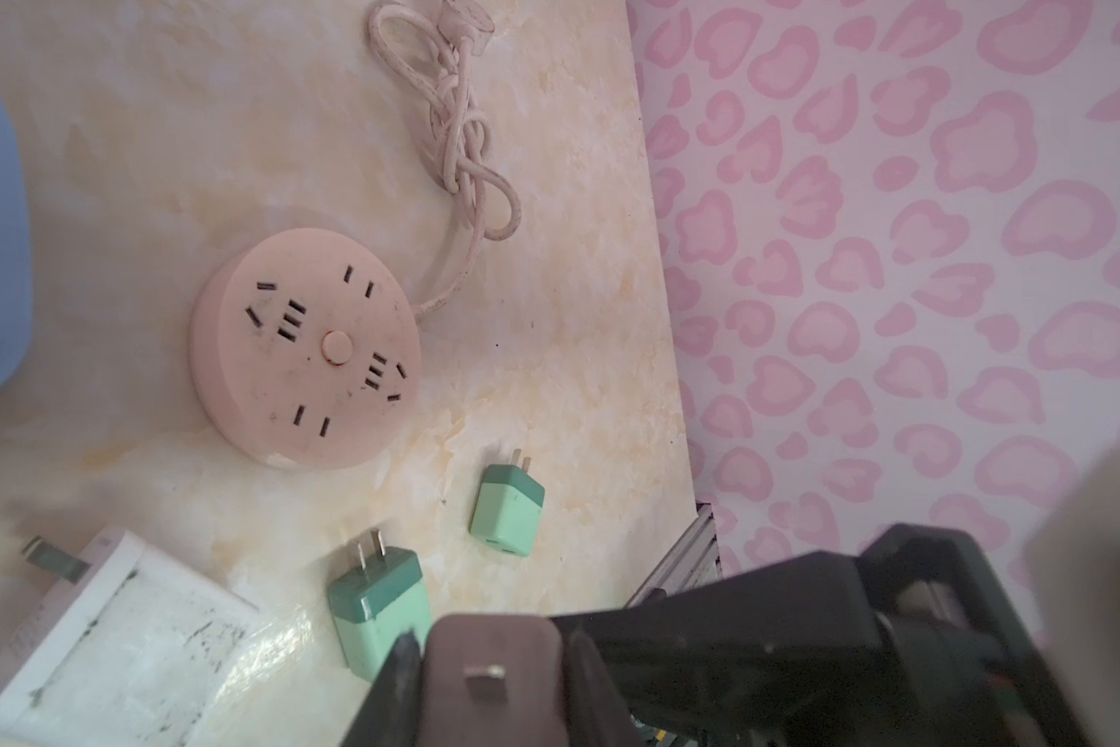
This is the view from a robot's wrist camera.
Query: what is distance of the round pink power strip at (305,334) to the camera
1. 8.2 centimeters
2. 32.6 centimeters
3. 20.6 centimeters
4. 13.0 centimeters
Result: 3
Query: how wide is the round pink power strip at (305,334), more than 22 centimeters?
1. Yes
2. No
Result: 2
